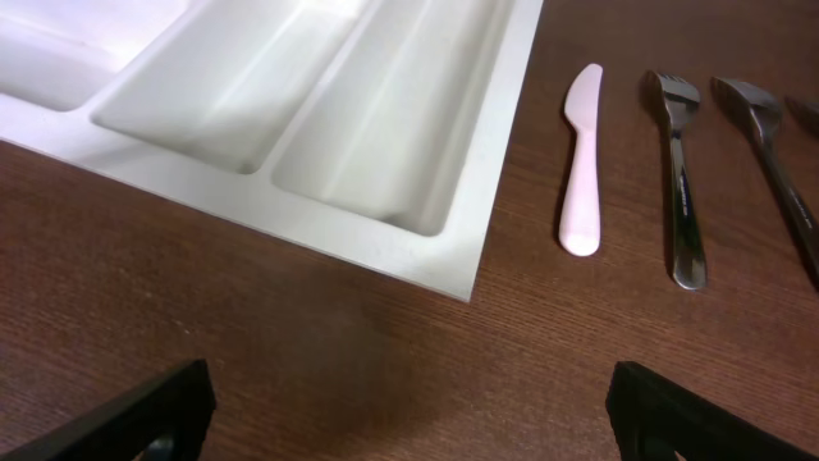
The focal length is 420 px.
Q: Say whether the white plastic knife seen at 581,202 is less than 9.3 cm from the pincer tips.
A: No
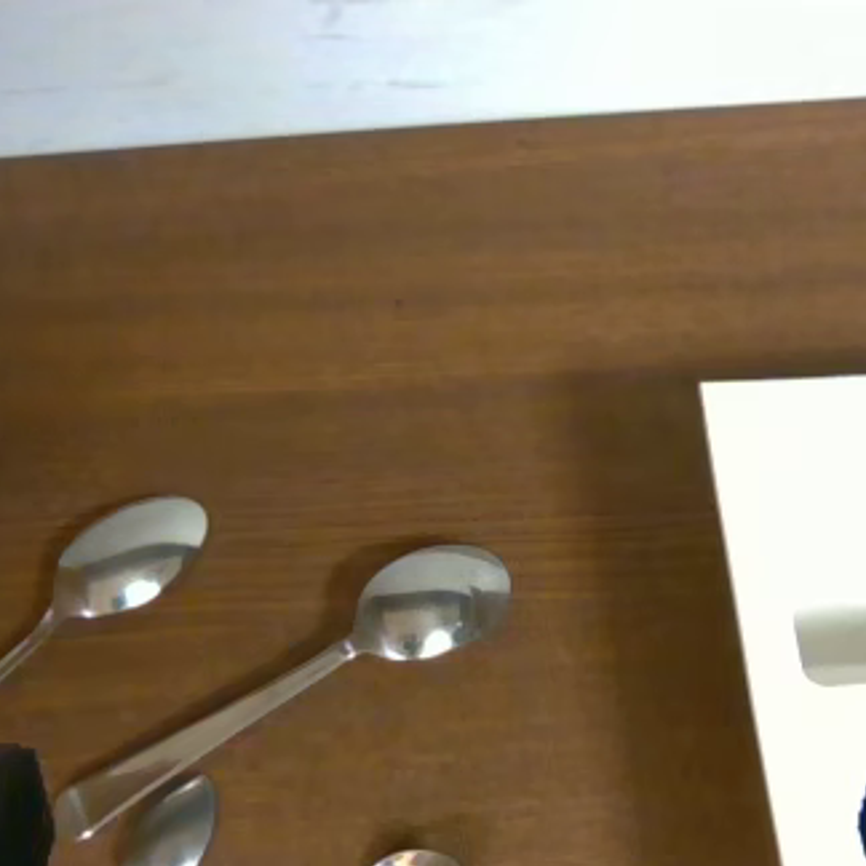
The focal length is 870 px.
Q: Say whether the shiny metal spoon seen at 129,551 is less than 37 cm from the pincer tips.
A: Yes
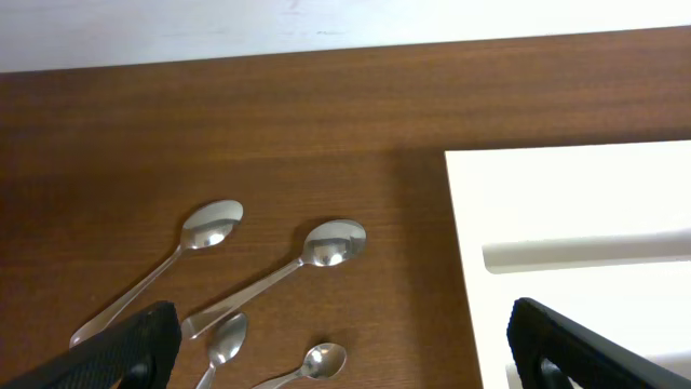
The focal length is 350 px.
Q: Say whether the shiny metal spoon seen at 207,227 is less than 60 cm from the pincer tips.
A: Yes
